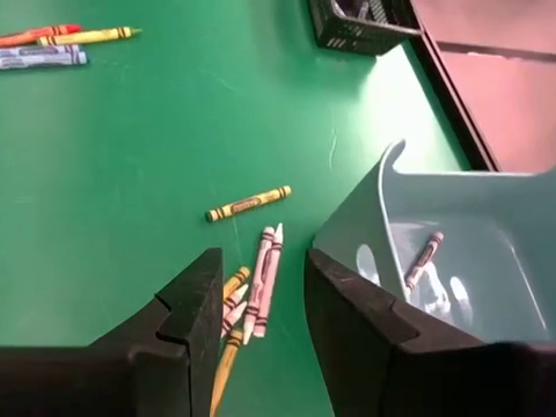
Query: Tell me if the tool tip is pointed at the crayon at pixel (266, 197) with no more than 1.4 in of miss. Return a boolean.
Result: false
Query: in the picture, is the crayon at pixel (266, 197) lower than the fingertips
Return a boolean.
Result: false
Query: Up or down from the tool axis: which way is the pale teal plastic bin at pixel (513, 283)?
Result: down
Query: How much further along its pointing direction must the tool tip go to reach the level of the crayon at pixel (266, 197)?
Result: 8 in
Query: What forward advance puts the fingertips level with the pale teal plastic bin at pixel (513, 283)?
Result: 9 in
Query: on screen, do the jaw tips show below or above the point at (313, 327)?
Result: above
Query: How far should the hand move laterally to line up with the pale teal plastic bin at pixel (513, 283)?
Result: right by 10 in
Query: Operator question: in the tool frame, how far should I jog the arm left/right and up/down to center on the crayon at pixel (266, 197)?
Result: right by 1 in, down by 2 in
